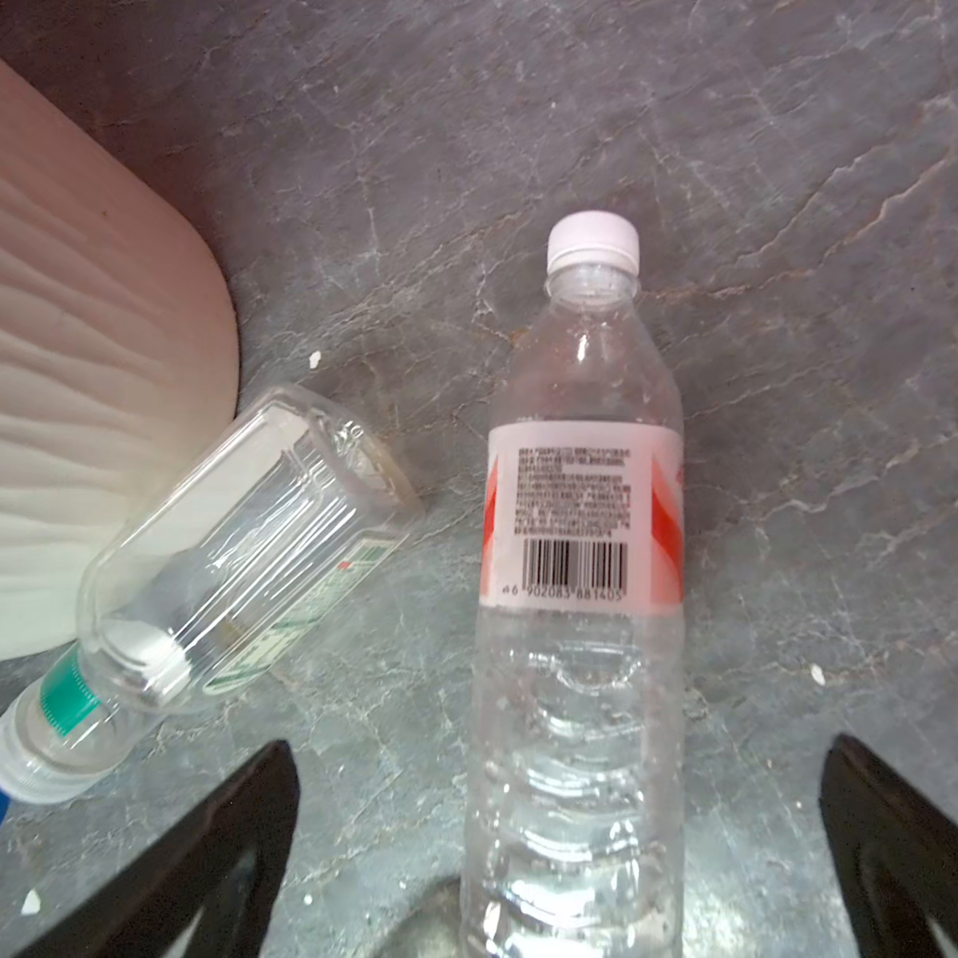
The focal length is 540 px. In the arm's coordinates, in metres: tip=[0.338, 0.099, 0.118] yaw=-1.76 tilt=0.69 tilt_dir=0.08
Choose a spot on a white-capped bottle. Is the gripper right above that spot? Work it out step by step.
White-capped bottle: pixel (574, 820)
Where the gripper would land: (587, 707)
Offset right in the picture ≈ -0.005 m
Offset up in the picture ≈ -0.027 m
Picture right, in the arm's axes = (cos(yaw), sin(yaw)) = (cos(-1.76), sin(-1.76)) = (-0.188, -0.982)
Picture up, in the arm's axes = (-sin(yaw), cos(yaw)) = (0.982, -0.188)
Move = offset right · picture right + offset up · picture up = -0.005 · (-0.188, -0.982) + (-0.027) · (0.982, -0.188) = (-0.026, 0.010) m
New position = tip + move = (0.338, 0.099) + (-0.026, 0.010) = (0.312, 0.109) m
Length of the move = √((-0.026)² + 0.010²) = 0.028 m
Lined up (within 0.02 m)? 0.028 ≥ 0.02, so no
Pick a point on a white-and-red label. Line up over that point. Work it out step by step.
White-and-red label: pixel (585, 484)
Where the gripper would land: (587, 707)
Offset right in the picture ≈ 0.002 m
Offset up in the picture ≈ 0.055 m
Picture right, in the arm's axes = (cos(yaw), sin(yaw)) = (cos(-1.76), sin(-1.76)) = (-0.188, -0.982)
Picture up, in the arm's axes = (-sin(yaw), cos(yaw)) = (0.982, -0.188)
Move = offset right · picture right + offset up · picture up = 0.002 · (-0.188, -0.982) + 0.055 · (0.982, -0.188) = (0.054, -0.012) m
New position = tip + move = (0.338, 0.099) + (0.054, -0.012) = (0.392, 0.087) m
Length of the move = √(0.054² + (-0.012)²) = 0.055 m
Lined up before moving (within 0.02 m)? 0.055 ≥ 0.02, so no
